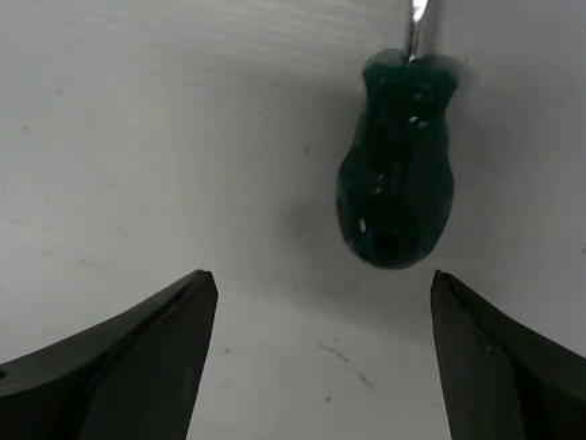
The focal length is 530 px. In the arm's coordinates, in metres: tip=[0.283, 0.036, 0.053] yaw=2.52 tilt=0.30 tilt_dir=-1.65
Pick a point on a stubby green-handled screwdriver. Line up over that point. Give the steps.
Stubby green-handled screwdriver: at (393, 199)
Going straight down, the gripper lands at: (346, 202)
Error right in the image ≈ 0.018 m
Error up in the image ≈ 0.024 m
Image right, in the arm's axes = (cos(yaw), sin(yaw)) = (cos(2.52), sin(2.52)) = (-0.813, 0.582)
Image up, in the arm's axes = (-sin(yaw), cos(yaw)) = (-0.582, -0.813)
Move = error right × image right + error up × image up = 0.018 × (-0.813, 0.582) + 0.024 × (-0.582, -0.813) = (-0.029, -0.009) m
Target = tip + move = (0.283, 0.036) + (-0.029, -0.009) = (0.254, 0.027) m
Distance to move = √((-0.029)² + (-0.009)²) = 0.030 m
Lined up before the move (within 0.02 m)? 0.030 ≥ 0.02, so no
